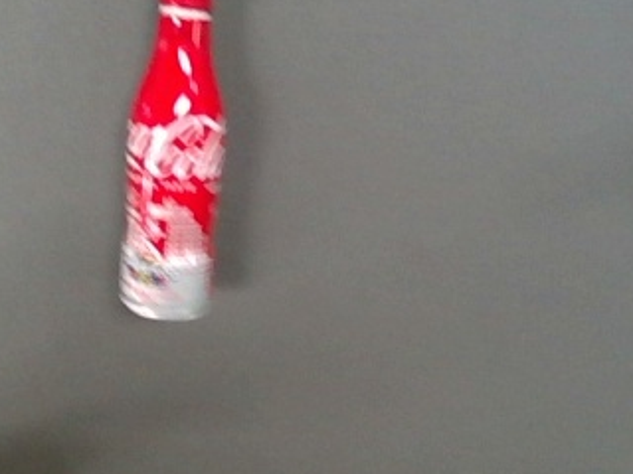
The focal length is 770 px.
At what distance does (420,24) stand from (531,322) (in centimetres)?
20.4

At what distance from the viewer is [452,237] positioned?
48.1 centimetres

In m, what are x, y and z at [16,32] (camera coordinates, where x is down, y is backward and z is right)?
(-0.115, -0.421, -0.168)

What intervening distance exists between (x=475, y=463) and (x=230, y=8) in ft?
1.128

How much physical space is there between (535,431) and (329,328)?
16.5 centimetres

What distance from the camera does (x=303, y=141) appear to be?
0.454 meters

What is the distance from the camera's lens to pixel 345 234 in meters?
0.474

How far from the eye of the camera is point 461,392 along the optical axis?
51.6 centimetres

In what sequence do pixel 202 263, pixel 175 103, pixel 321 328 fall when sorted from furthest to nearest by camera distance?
pixel 321 328, pixel 202 263, pixel 175 103

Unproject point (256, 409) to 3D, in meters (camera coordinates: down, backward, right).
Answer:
(0.116, -0.506, -0.041)

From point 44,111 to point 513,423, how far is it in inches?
14.43

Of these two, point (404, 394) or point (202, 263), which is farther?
point (404, 394)

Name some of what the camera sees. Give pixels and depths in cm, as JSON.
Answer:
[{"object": "bottle", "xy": [171, 149], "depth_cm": 39.9}]

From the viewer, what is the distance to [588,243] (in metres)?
0.491

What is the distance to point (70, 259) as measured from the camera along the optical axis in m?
0.463

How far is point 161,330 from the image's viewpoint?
1.583 ft

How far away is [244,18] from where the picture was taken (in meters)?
0.431

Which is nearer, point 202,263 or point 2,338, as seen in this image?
point 202,263
